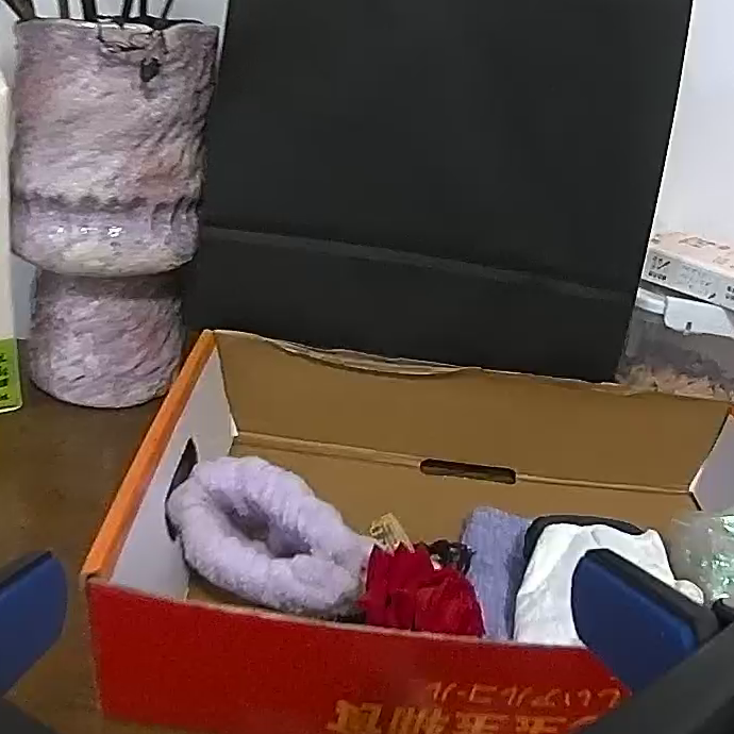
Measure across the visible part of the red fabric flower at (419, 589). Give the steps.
Actual size ≈ 4.2 cm
Edge pixels: (366, 584), (476, 595)
Size in the image = √((476 − 366)² + (595 − 584)²) = 111 px
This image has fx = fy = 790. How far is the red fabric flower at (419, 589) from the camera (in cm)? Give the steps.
Depth = focal length × actual size / size in the image = 790 × 4.2 / 111 = 29.9 cm
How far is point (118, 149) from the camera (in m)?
0.41
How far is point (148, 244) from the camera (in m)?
0.44
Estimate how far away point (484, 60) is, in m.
0.39
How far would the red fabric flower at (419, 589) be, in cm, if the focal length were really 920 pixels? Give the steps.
Depth = focal length × actual size / size in the image = 920 × 4.2 / 111 = 34.8 cm
